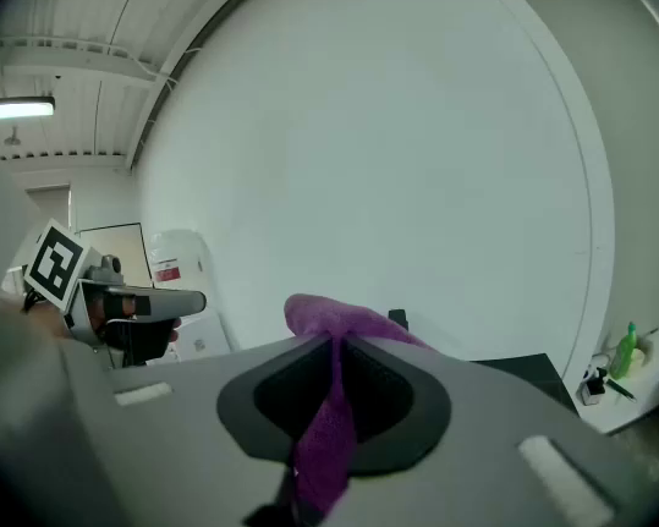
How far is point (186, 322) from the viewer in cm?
87.3

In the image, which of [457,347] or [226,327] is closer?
[457,347]

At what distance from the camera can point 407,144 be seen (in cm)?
37.4

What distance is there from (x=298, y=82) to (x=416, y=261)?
69.9 centimetres

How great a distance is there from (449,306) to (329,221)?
0.403 m

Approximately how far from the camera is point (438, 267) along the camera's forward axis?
410mm

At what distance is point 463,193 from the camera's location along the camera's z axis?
34.1 centimetres

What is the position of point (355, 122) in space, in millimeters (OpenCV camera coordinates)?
(64, -386, 420)

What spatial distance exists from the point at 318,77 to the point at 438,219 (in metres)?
0.584

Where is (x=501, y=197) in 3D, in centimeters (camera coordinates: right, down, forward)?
(38.8, -14.2, 29.8)

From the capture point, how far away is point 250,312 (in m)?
0.842

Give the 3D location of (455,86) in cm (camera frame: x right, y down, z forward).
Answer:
(30.3, -43.3, 27.1)

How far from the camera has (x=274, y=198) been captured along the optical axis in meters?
0.612

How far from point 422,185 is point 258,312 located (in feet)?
2.611

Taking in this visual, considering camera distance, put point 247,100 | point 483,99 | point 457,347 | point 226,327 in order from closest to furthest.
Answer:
point 483,99
point 457,347
point 247,100
point 226,327

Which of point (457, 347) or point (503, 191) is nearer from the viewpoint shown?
point (503, 191)

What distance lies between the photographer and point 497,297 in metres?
0.349

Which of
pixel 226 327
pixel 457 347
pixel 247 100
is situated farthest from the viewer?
pixel 226 327

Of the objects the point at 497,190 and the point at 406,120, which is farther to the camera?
the point at 406,120

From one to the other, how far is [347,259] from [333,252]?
0.051 meters

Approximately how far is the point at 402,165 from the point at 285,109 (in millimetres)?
463

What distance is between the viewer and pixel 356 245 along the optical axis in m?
0.505

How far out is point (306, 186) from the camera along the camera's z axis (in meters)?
0.540
